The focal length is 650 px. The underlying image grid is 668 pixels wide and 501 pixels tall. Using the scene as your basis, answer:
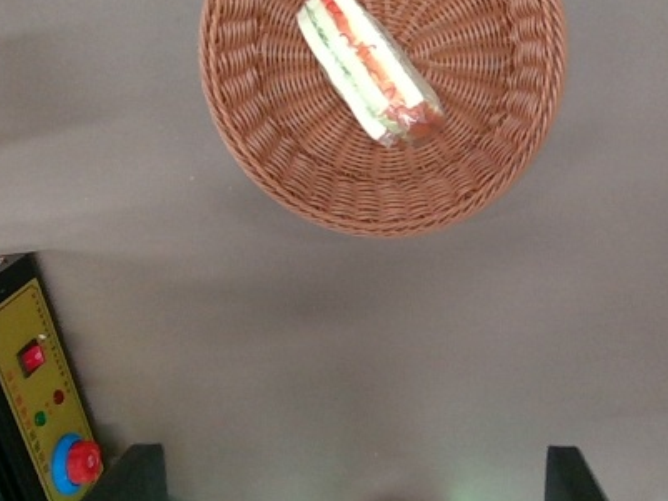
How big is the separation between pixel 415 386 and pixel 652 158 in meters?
0.330

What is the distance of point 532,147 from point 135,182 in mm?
366

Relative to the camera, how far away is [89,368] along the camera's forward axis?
0.711m

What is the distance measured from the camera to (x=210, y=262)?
65.3 cm

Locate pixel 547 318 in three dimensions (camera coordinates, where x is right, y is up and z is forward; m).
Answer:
(0.218, -0.070, 0.638)

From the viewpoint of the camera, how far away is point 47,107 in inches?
24.15

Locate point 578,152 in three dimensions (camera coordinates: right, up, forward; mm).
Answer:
(227, 91, 575)

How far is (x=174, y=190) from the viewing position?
0.629 m

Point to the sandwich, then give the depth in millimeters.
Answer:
(368, 64), 470 millimeters

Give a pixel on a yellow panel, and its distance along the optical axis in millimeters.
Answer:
(32,380), 642 millimeters

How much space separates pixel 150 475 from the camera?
0.147 metres

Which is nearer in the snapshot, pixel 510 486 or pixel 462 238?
pixel 462 238

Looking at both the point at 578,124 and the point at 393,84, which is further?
the point at 578,124

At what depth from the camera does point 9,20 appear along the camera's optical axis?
58.9cm

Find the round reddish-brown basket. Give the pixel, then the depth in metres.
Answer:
[270,158], 0.569 metres

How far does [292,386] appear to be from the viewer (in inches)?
27.39

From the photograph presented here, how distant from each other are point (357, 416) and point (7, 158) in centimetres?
42.6

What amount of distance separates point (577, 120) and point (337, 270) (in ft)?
0.879

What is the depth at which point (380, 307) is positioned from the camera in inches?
25.67

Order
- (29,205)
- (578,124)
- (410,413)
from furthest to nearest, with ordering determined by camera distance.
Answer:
1. (410,413)
2. (29,205)
3. (578,124)
